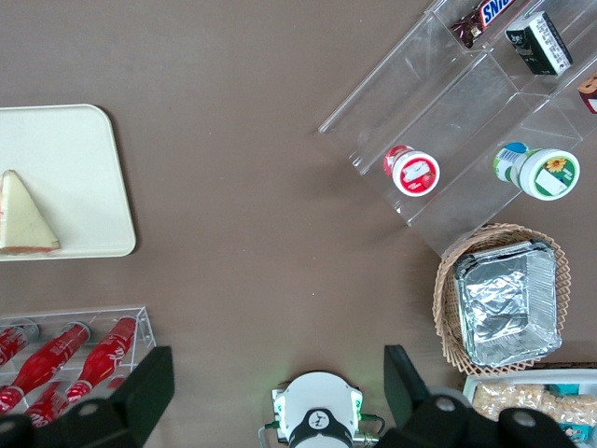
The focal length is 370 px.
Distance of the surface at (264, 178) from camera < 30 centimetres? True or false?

false

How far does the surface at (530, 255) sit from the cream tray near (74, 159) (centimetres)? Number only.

73.9

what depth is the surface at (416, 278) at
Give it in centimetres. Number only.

68.0

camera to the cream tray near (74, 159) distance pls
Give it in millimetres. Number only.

600

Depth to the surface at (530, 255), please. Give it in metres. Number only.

0.581

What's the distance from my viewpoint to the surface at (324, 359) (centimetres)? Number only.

73.9

